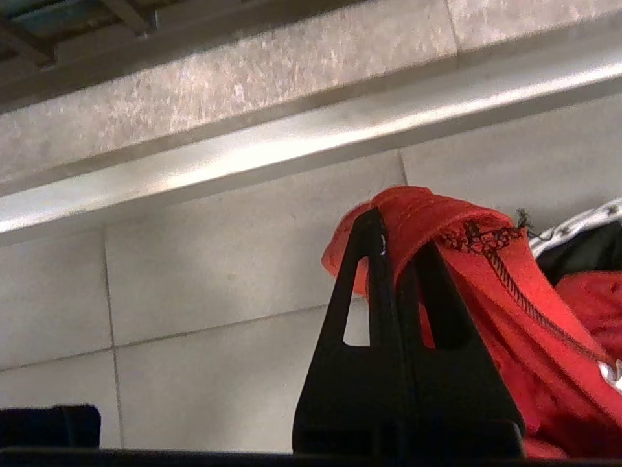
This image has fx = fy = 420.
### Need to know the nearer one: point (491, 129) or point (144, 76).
point (144, 76)

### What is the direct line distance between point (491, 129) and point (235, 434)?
0.76m

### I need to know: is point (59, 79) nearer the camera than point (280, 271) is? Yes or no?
yes

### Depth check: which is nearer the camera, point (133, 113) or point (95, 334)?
point (133, 113)

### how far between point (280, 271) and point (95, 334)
0.40m

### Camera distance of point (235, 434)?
0.76m

